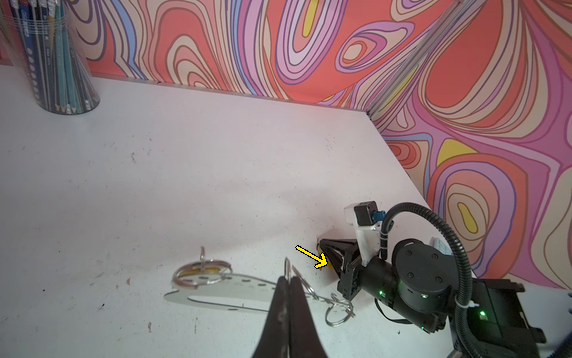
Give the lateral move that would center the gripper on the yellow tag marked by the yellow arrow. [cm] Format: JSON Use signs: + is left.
{"left_cm": -8.1}

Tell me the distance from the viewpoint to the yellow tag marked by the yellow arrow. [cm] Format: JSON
{"estimate_cm": 41.0}

